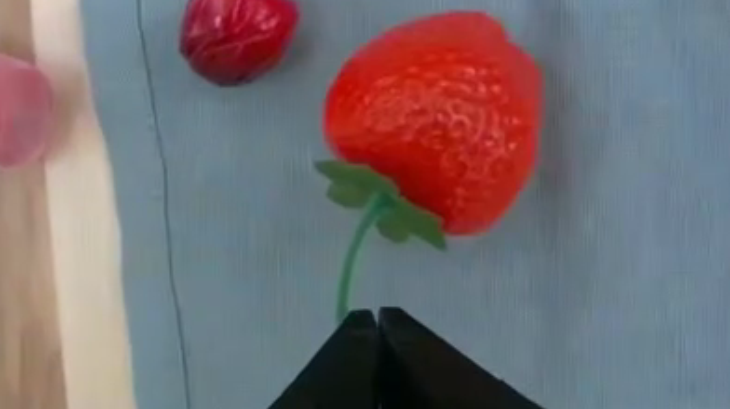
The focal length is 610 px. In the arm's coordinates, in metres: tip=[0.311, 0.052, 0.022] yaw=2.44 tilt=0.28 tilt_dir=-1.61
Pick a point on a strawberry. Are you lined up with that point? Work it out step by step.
Strawberry: at (438, 116)
Where the gripper would land: (382, 303)
Error right in the image ≈ 0.010 m
Error up in the image ≈ 0.039 m
Image right, in the arm's axes = (cos(yaw), sin(yaw)) = (cos(2.44), sin(2.44)) = (-0.764, 0.645)
Image up, in the arm's axes = (-sin(yaw), cos(yaw)) = (-0.645, -0.764)
Move = error right × image right + error up × image up = 0.010 × (-0.764, 0.645) + 0.039 × (-0.645, -0.764) = (-0.033, -0.023) m
New position = tip + move = (0.311, 0.052) + (-0.033, -0.023) = (0.278, 0.029) m
Length of the move = √((-0.033)² + (-0.023)²) = 0.040 m
Lined up (within 0.02 m)? 0.040 ≥ 0.02, so no
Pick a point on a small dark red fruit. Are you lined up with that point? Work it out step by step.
Small dark red fruit: at (237, 26)
Where the gripper would land: (382, 303)
Error right in the image ≈ -0.026 m
Error up in the image ≈ 0.055 m
Image right, in the arm's axes = (cos(yaw), sin(yaw)) = (cos(2.44), sin(2.44)) = (-0.764, 0.645)
Image up, in the arm's axes = (-sin(yaw), cos(yaw)) = (-0.645, -0.764)
Move = error right × image right + error up × image up = -0.026 × (-0.764, 0.645) + 0.055 × (-0.645, -0.764) = (-0.016, -0.059) m
New position = tip + move = (0.311, 0.052) + (-0.016, -0.059) = (0.295, -0.007) m
Length of the move = √((-0.016)² + (-0.059)²) = 0.061 m
Lined up (within 0.02 m)? 0.061 ≥ 0.02, so no
